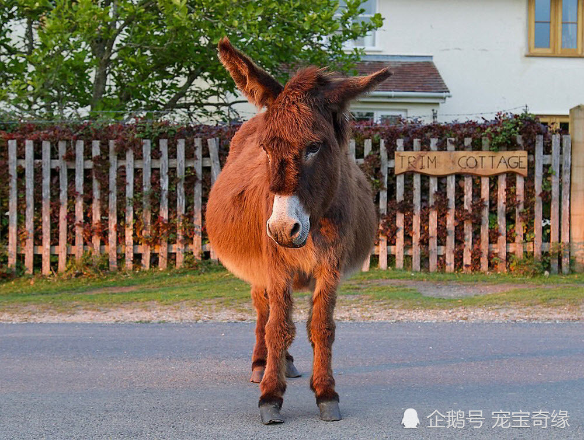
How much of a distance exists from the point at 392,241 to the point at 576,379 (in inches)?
275

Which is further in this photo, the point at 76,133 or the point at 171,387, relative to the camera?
the point at 76,133

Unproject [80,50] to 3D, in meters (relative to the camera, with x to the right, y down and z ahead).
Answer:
(-3.81, -3.06, 14.84)

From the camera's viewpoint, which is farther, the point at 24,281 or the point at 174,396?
the point at 24,281

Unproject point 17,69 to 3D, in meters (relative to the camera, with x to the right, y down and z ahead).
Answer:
(-4.60, -2.53, 13.78)

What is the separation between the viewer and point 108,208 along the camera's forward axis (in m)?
13.1

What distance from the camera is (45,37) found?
12.6m

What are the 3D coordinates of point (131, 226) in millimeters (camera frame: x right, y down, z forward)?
(-2554, 97, 13078)

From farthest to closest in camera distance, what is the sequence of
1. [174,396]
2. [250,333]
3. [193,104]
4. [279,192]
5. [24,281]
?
[193,104]
[24,281]
[250,333]
[174,396]
[279,192]

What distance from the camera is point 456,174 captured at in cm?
1285

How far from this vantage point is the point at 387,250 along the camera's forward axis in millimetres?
13148

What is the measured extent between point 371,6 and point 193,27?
930 centimetres

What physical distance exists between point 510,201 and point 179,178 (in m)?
5.17

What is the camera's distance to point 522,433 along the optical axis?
480cm

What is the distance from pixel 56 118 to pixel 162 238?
9.79 feet

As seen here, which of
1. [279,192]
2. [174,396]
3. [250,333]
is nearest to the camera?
[279,192]

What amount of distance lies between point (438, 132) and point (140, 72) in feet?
18.6

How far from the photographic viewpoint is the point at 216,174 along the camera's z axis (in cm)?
1292

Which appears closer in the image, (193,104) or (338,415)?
(338,415)

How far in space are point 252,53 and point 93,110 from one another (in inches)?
126

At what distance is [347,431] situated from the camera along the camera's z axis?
15.8 ft

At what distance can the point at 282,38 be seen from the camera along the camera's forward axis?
13945 millimetres

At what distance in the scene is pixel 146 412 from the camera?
5.27 m
